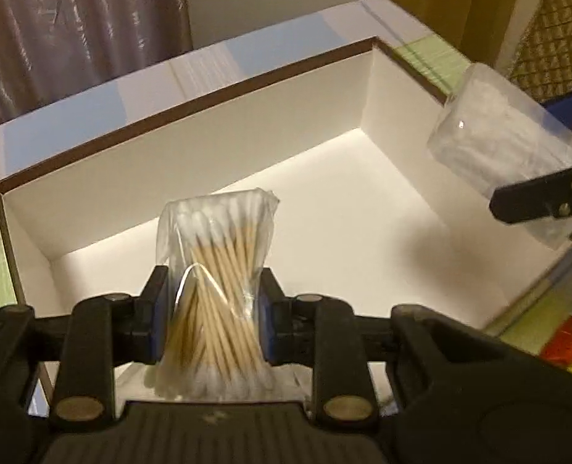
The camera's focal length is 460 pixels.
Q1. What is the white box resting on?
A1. A surface with a pastel checked pattern

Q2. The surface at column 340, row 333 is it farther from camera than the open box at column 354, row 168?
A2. no

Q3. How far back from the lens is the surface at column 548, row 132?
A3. Looks like 7.8 inches.

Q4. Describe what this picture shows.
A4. A black gripper holds a clear plastic bag of cotton swabs over an open white box with a dark rim, while another clear plastic item is held by a black tip at the right.

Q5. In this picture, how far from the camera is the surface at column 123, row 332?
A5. Looks like 3.9 inches.

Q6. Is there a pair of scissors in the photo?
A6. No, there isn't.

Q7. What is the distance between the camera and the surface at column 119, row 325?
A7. I'd estimate 4.0 inches.

